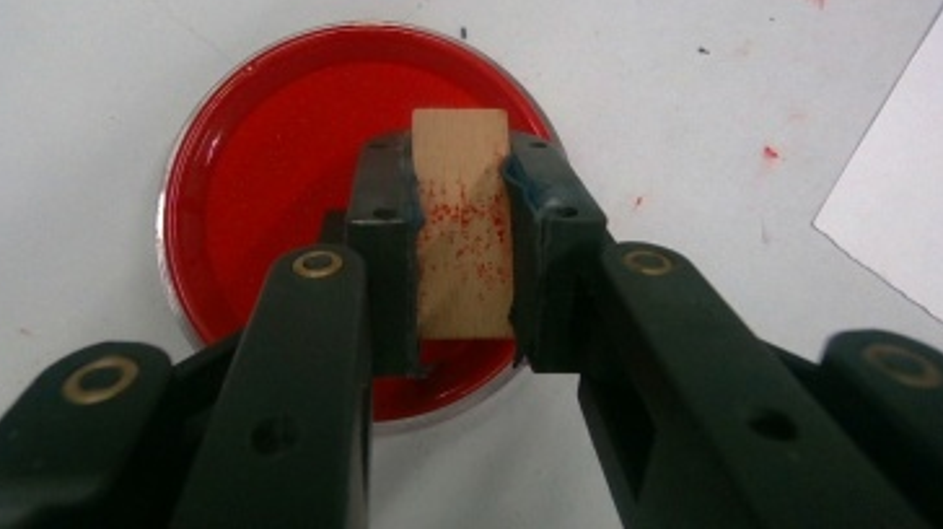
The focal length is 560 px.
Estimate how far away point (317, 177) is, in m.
0.11
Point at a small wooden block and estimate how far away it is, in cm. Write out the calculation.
Pixel: (459, 136)
Edge pixels: (460, 109), (465, 337)
Apparent size = sqrt((465 - 460)^2 + (337 - 109)^2) = 228 px
True size: about 3.8 cm
Distance from the camera = focal length * true size / apparent size = 560 * 3.8 / 228 = 9.3 cm
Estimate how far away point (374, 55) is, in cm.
11.1
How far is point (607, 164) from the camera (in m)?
0.12
